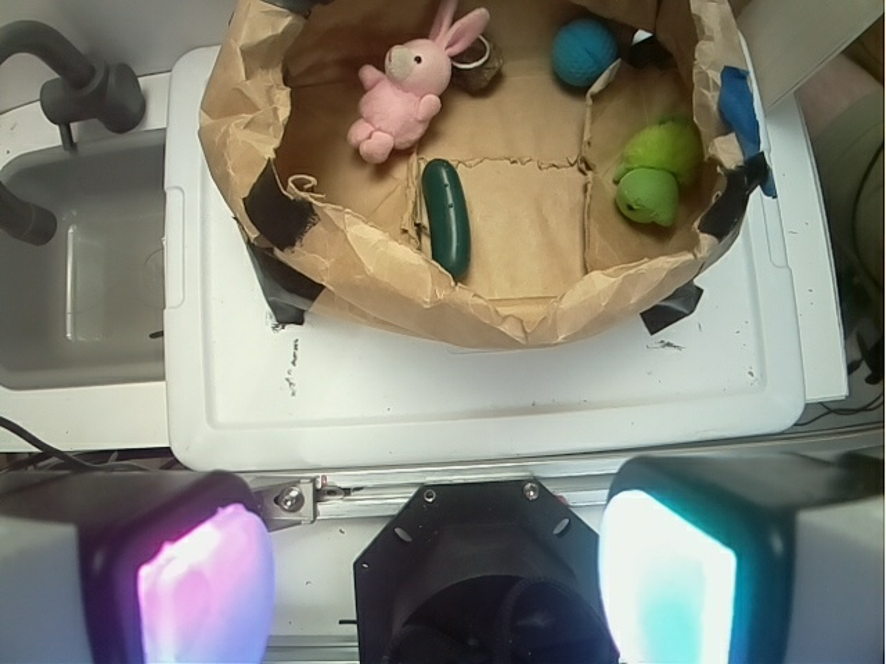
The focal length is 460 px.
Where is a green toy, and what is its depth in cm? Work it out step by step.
Position in the image: (659, 165)
Endpoints: (639, 221), (677, 117)
Size in the image = sqrt((677 - 639)^2 + (221 - 117)^2) = 111 px
Real size ≈ 6.7 cm
Depth = focal length * real size / size in the image = 460 * 6.7 / 111 = 27.8 cm
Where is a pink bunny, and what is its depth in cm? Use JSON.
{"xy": [402, 100], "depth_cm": 26.5}
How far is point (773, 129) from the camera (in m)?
0.29
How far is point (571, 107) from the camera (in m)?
0.29
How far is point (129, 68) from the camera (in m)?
0.30
